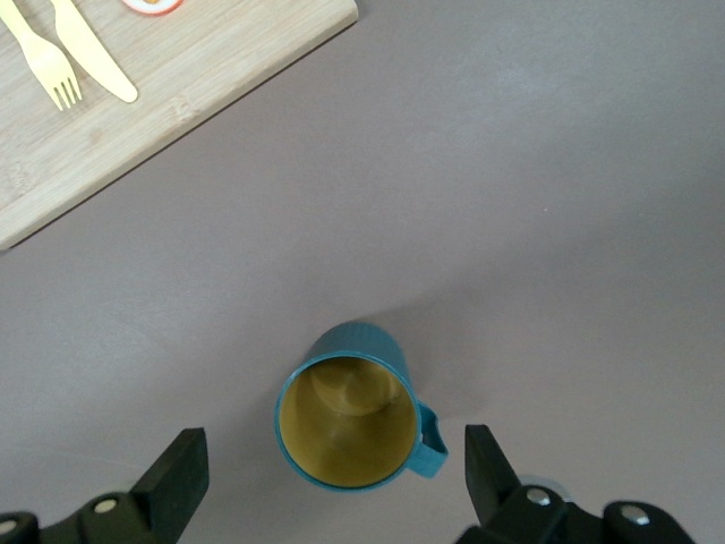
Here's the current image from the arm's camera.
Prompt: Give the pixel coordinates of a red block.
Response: No red block in view, so I can't say.

Prompt: So is the upright cup further from the camera than 20 cm, would you say? Write 1 for yes and 0 for no.
Response: 1

